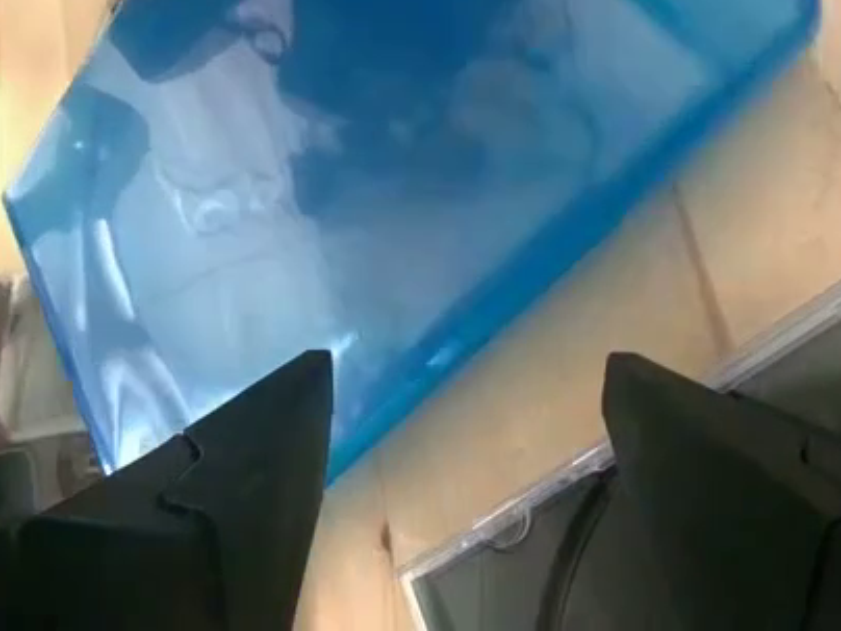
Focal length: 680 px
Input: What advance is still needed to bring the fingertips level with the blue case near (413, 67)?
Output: around 47 mm
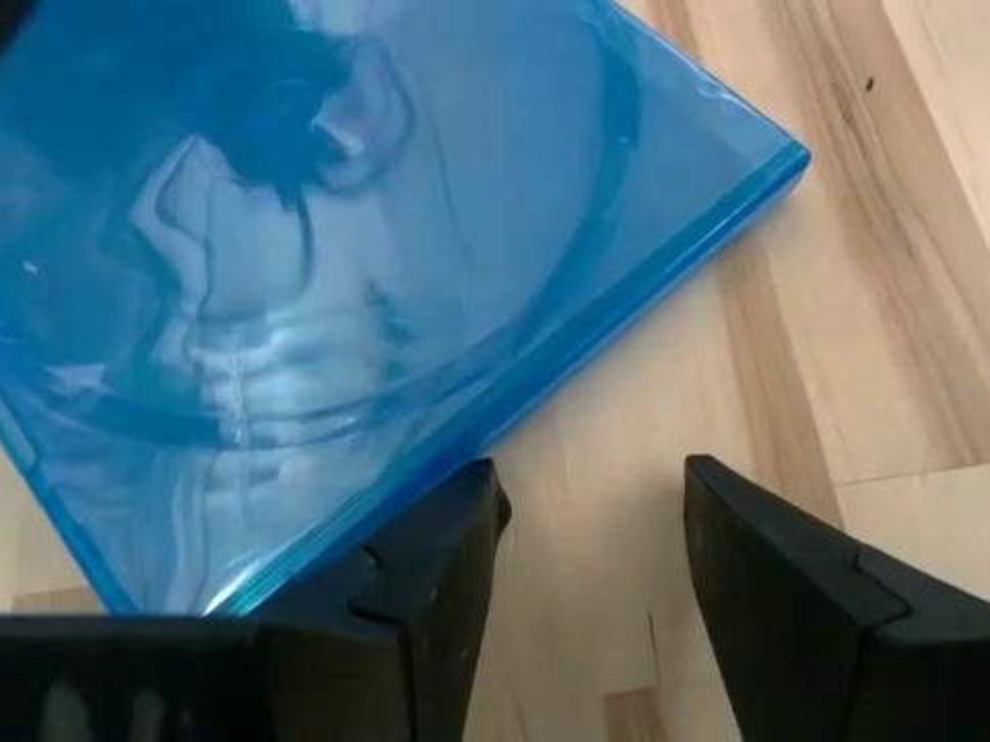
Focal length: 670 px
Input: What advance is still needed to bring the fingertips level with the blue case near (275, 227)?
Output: around 35 mm
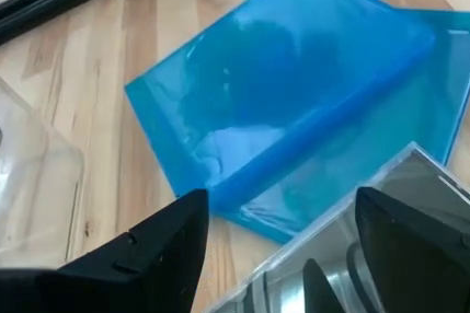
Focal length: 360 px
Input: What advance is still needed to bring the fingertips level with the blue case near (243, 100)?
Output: around 135 mm
